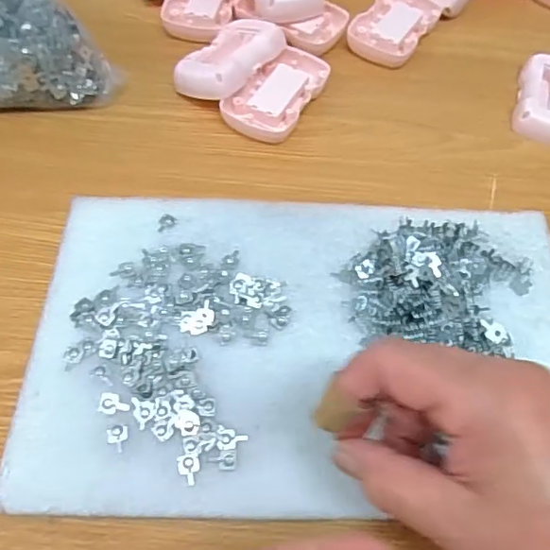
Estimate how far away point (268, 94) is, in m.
0.396
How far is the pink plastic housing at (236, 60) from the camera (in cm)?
40.4
